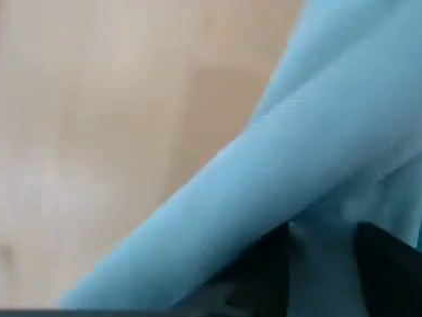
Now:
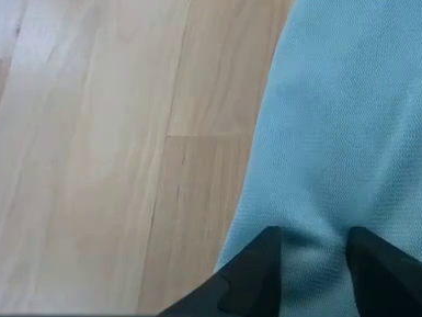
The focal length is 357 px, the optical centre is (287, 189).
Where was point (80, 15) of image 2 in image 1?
out of view
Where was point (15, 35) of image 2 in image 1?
out of view
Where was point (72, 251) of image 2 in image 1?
[81, 187]
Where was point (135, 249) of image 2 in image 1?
[147, 193]
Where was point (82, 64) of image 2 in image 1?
out of view
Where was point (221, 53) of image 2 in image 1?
out of view
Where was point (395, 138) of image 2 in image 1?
out of view
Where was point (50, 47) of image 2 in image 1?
out of view
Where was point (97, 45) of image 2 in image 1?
out of view
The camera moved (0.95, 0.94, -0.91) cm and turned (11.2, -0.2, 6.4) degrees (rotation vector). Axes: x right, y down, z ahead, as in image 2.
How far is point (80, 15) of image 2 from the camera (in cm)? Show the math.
Same point in image 1: out of view, so can't triangulate
Depth ~ 17.3 cm
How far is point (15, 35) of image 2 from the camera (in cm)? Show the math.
Same point in image 1: out of view, so can't triangulate
Depth ~ 18.0 cm
